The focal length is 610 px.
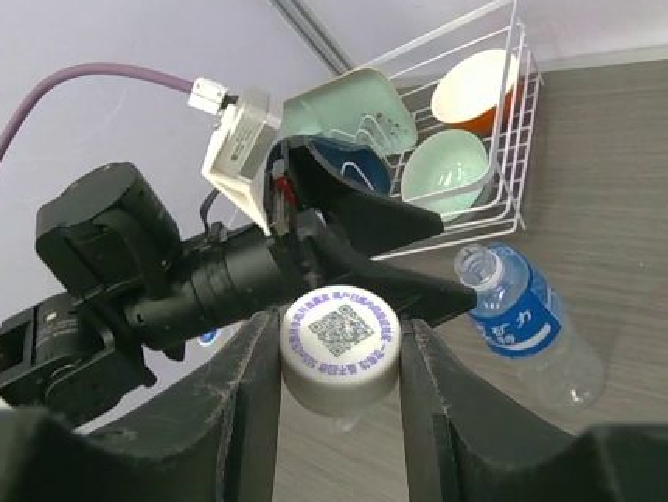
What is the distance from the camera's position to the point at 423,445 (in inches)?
4.28

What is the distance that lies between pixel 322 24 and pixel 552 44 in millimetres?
379

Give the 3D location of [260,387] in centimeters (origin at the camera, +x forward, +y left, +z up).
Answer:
(10.8, 1.3, -2.4)

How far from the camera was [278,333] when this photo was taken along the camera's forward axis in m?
0.137

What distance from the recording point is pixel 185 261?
377 mm

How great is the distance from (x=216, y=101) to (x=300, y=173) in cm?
7.9

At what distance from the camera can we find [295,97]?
874mm

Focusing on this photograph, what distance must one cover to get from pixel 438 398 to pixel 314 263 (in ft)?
0.809

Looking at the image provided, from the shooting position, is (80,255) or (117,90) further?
(117,90)

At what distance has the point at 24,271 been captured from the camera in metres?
0.756

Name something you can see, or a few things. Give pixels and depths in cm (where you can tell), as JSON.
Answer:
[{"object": "green bowl", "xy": [443, 176]}, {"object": "white bottle cap", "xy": [340, 334], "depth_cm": 13.9}]

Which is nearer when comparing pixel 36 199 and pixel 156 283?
pixel 156 283

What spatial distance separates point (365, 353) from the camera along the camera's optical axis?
13.6 cm

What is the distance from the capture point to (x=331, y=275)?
0.341 meters

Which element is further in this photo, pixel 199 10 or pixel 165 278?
pixel 199 10

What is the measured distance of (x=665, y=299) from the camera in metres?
0.528

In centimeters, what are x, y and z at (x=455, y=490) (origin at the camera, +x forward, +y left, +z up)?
(7.8, -1.6, -3.1)

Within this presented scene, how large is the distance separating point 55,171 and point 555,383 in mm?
631
